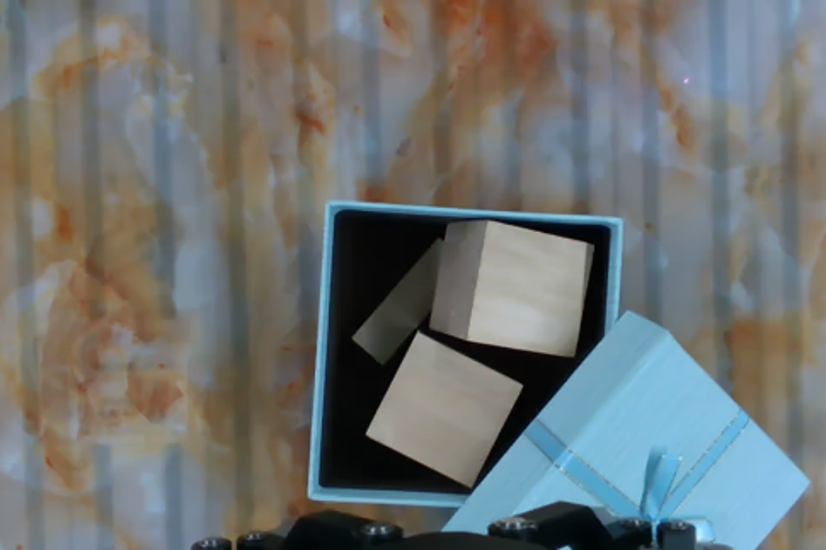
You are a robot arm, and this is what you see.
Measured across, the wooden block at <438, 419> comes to 6 cm.
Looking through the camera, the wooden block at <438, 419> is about 38 cm away.
